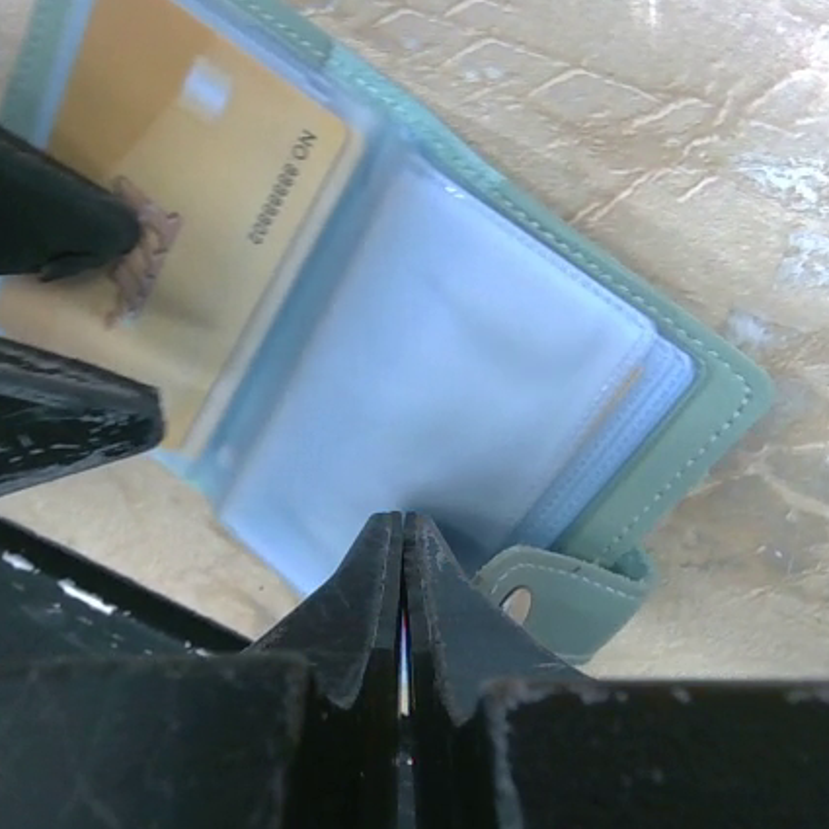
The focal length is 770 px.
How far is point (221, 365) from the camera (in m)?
0.168
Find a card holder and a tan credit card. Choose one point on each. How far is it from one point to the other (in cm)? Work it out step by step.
Card holder: pixel (445, 355), depth: about 14.4 cm
Tan credit card: pixel (229, 160), depth: about 14.8 cm
Gap in the image plane: about 5.7 cm
Depth gap = 14.8 - 14.4 = 0.4 cm
Straight-line distance = sqrt(gap in the image plane^2 + depth gap^2) = sqrt(5.7^2 + 0.4^2) = 5.7 cm
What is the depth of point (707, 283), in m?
0.138
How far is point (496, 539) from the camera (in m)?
0.150
